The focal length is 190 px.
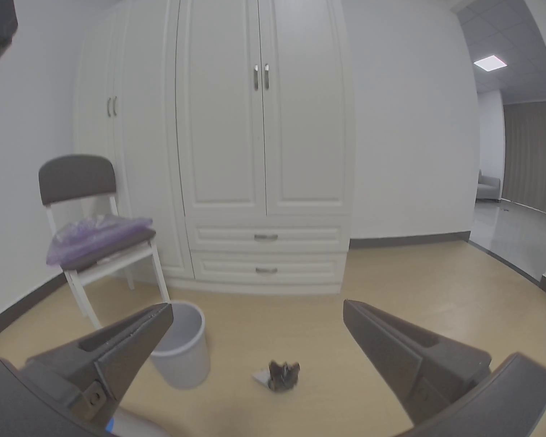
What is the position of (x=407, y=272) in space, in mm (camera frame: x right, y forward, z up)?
(917, 1119, -367)

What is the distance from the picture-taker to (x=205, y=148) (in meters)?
0.761

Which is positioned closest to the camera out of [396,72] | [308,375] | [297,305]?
[308,375]

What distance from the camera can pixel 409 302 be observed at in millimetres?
848

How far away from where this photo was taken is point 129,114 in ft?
2.283

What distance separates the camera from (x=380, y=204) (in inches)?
54.69

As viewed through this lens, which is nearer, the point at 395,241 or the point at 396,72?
the point at 396,72

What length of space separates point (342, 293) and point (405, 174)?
1.055 meters

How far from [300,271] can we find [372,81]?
1.418m

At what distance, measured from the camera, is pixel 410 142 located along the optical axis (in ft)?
4.042

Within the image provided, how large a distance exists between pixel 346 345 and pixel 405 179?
128.8 cm

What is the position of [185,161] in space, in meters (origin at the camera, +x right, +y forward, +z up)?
(-0.393, 0.776, 0.258)

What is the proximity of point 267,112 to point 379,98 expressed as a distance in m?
1.027

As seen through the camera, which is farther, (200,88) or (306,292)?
(306,292)

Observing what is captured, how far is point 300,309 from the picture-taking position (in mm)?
874

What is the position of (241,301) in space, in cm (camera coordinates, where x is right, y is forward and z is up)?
(-15.5, 92.4, -43.6)

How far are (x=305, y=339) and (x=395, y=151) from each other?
1.397 meters

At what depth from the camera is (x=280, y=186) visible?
81.0 cm

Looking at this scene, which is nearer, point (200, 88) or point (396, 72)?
point (200, 88)

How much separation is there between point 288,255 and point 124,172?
95.2 cm

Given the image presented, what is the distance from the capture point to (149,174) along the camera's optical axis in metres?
0.790

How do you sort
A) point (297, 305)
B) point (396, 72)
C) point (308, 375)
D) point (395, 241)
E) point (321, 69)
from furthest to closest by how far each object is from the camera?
point (395, 241) → point (396, 72) → point (297, 305) → point (321, 69) → point (308, 375)

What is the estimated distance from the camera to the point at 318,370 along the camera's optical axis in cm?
55.8
